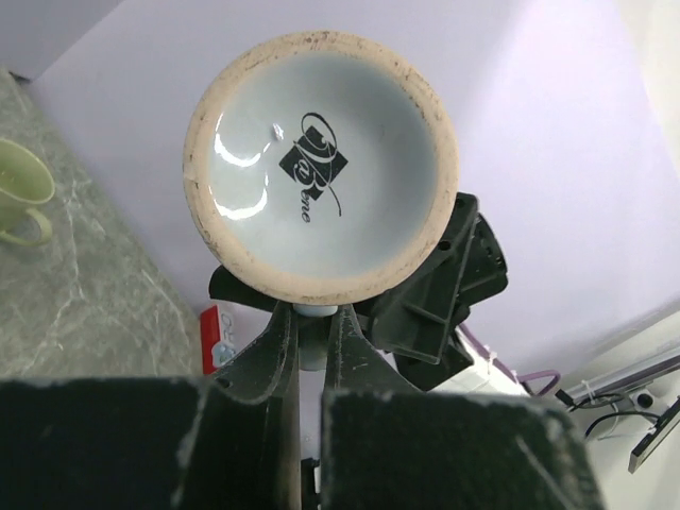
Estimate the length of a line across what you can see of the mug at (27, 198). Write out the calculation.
Actual span ≈ 12.5 cm
Opposite edges: (27, 149), (27, 245)
Span in the image = 245 − 149 = 96 px
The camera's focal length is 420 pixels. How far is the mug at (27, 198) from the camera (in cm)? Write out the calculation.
Depth = focal length × actual span ÷ span in the image = 420 × 12.5 ÷ 96 = 54.7 cm
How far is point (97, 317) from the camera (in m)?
0.57
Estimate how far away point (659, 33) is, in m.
0.66
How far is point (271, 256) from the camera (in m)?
0.10
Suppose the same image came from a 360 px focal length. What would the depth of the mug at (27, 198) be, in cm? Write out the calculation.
Depth = focal length × actual span ÷ span in the image = 360 × 12.5 ÷ 96 = 46.9 cm
